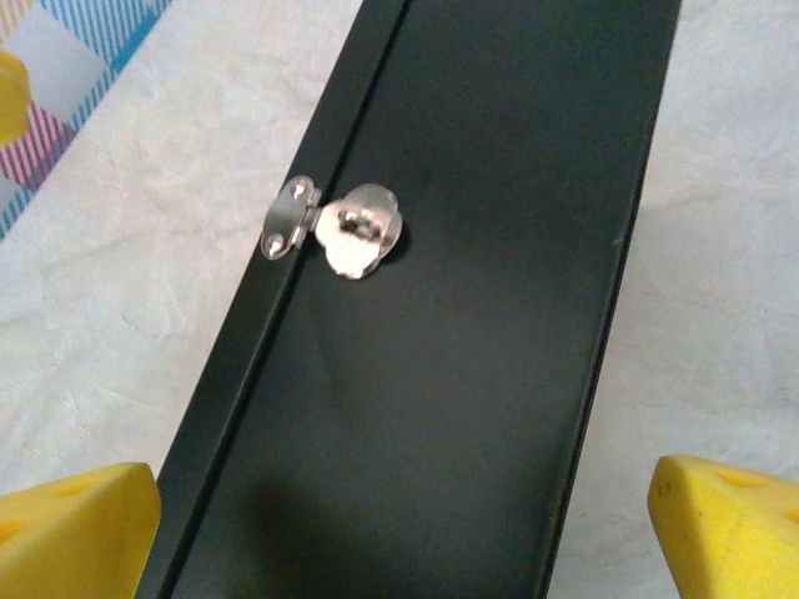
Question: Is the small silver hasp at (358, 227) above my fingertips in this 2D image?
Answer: yes

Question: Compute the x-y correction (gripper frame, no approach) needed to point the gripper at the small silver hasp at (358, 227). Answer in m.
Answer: left by 0.010; up by 0.037

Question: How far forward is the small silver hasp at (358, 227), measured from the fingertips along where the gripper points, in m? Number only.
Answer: 0.044

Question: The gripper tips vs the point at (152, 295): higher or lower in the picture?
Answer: lower

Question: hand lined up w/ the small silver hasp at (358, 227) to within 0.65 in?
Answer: no

